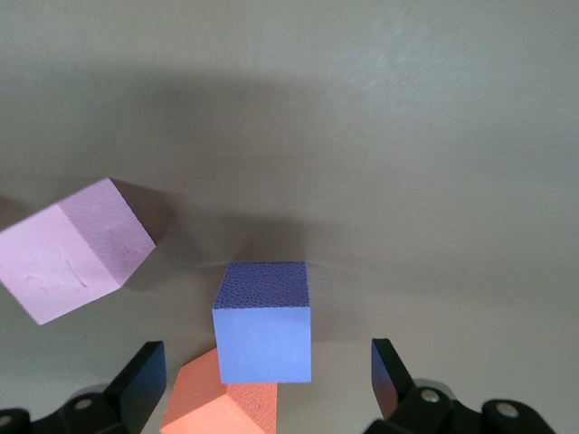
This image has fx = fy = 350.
Measured across, the small matte purple foam cube at (262, 318) comes to 2.3 inches.
The orange block has a depth from the camera of 9.4 inches.
